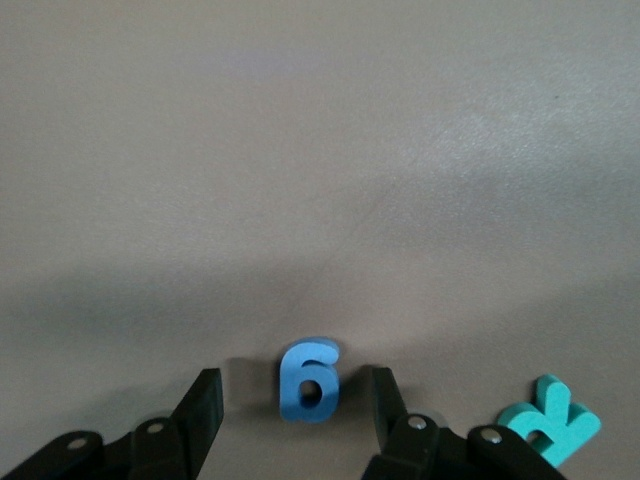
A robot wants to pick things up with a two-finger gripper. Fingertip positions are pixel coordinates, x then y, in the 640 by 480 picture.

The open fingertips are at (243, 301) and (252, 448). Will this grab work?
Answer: No

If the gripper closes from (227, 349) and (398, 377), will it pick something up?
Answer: Yes

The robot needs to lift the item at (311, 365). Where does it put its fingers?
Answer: [[256, 373], [364, 379]]

